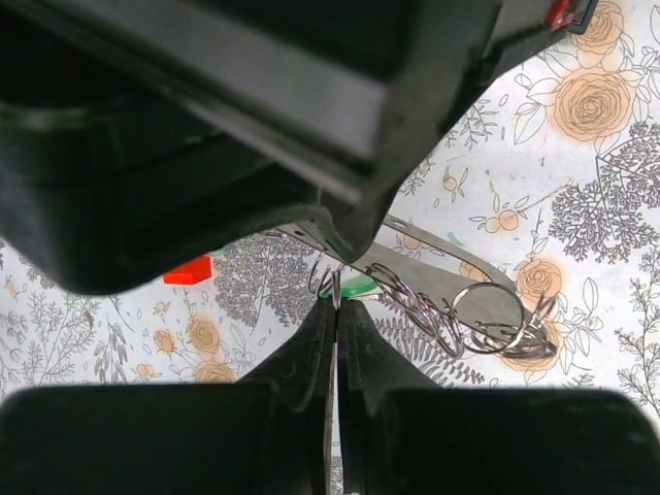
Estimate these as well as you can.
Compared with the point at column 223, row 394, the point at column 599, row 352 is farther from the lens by 23.1 centimetres.
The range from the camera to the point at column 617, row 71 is 23.6 centimetres.
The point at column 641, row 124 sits 23.7 centimetres from the camera.
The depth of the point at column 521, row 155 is 25.9 centimetres.
